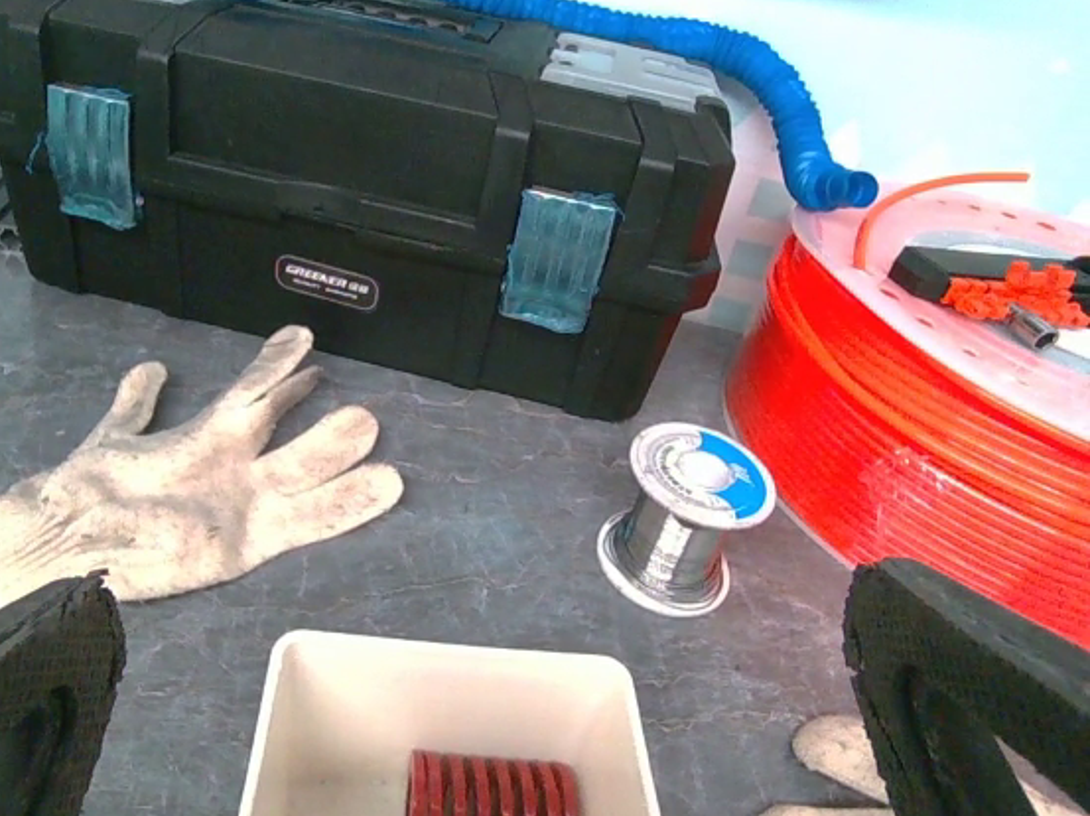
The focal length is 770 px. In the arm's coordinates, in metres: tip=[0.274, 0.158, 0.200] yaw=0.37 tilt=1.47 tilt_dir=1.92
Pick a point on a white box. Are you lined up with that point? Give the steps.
White box: pixel (440, 651)
Going straight down, the gripper lands: below the picture
Offset right in the picture ≈ 0.012 m
Offset up in the picture ≈ 0.079 m
Picture right, in the arm's axes = (cos(yaw), sin(yaw)) = (cos(0.37), sin(0.37)) = (0.932, 0.362)
Picture up, in the arm's axes = (-sin(yaw), cos(yaw)) = (-0.362, 0.932)
Move = offset right × picture right + offset up × picture up = 0.012 × (0.932, 0.362) + 0.079 × (-0.362, 0.932) = (-0.017, 0.078) m
Target = tip + move = (0.274, 0.158) + (-0.017, 0.078) = (0.257, 0.236) m
Length of the move = √((-0.017)² + 0.078²) = 0.080 m
Lined up (within 0.02 m)? 0.080 ≥ 0.02, so no
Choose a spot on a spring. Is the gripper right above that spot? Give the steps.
Spring: pixel (491, 789)
Going straight down, the gripper lands: below the picture
Offset right in the picture ≈ 0.036 m
Offset up in the picture ≈ 0.061 m
Picture right, in the arm's axes = (cos(yaw), sin(yaw)) = (cos(0.37), sin(0.37)) = (0.932, 0.362)
Picture up, in the arm's axes = (-sin(yaw), cos(yaw)) = (-0.362, 0.932)
Move = offset right × picture right + offset up × picture up = 0.036 × (0.932, 0.362) + 0.061 × (-0.362, 0.932) = (0.011, 0.070) m
Target = tip + move = (0.274, 0.158) + (0.011, 0.070) = (0.285, 0.228) m
Length of the move = √(0.011² + 0.070²) = 0.071 m
Lined up (within 0.02 m)? 0.071 ≥ 0.02, so no
